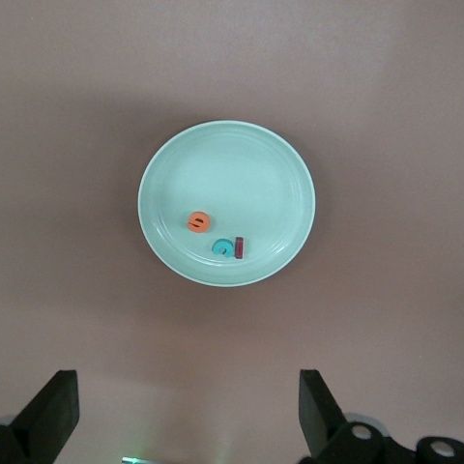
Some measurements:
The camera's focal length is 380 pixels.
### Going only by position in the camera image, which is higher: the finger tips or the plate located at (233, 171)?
the plate located at (233, 171)

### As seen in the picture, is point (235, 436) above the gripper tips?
no

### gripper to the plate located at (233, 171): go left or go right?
right

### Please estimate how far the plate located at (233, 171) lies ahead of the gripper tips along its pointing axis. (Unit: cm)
roughly 27.0 cm

